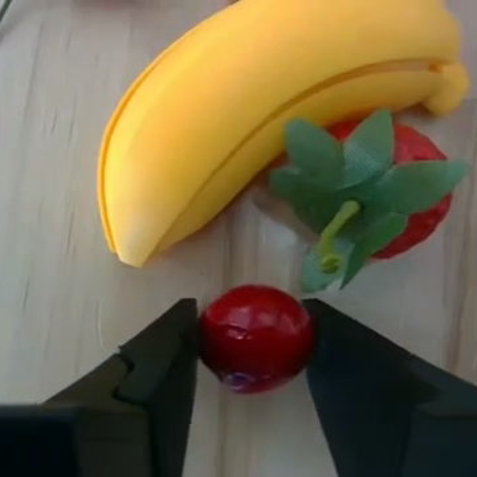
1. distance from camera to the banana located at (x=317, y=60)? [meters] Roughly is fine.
Roughly 0.09 meters.
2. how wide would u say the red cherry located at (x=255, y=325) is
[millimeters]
Looks like 25 millimeters.
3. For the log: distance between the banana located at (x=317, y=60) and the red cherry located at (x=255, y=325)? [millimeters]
That's roughly 56 millimeters.
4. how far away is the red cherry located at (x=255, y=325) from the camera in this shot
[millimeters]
90 millimeters.
